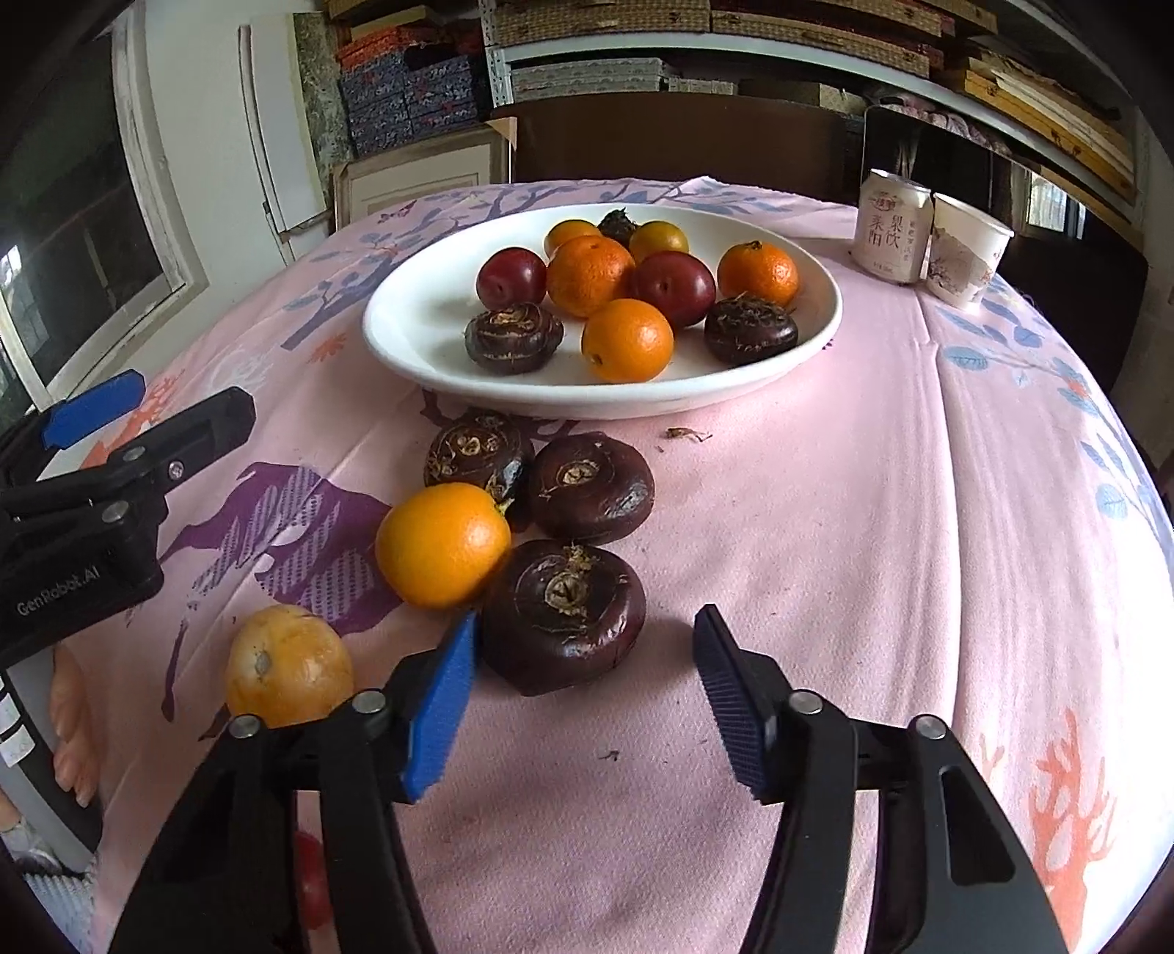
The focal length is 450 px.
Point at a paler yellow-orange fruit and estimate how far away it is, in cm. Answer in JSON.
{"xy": [288, 666], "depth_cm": 9.4}
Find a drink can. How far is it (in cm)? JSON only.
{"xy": [892, 228], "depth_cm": 24.3}
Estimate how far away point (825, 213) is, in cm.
37.9
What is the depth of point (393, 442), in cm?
18.7
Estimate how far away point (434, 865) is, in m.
0.08
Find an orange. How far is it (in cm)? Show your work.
Position in the image: (442, 544)
Opposite edges: (412, 496), (475, 598)
Span in pixels = √((475 - 412)² + (598 - 496)²) = 120 px
True span ≈ 3.4 cm
Depth = focal length × true span / span in pixels = 450 × 3.4 / 120 = 12.8 cm
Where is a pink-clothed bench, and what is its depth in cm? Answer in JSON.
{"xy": [918, 514], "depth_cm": 13.9}
